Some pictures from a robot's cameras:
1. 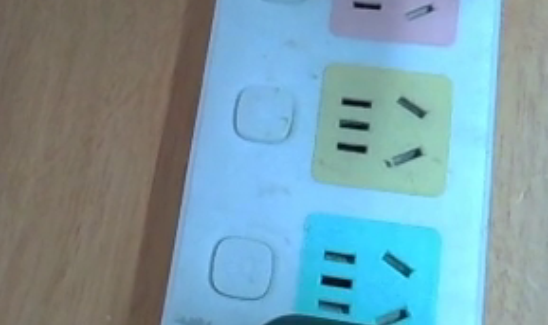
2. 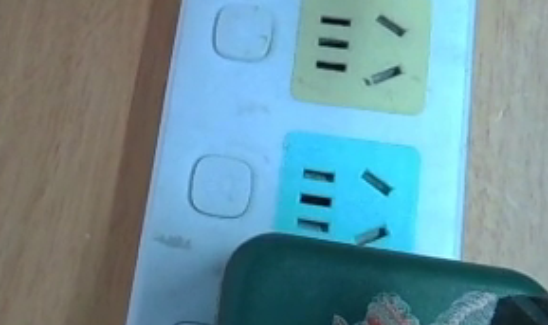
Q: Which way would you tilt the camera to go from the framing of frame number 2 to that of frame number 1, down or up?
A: up
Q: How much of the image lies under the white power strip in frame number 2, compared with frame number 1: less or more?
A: more
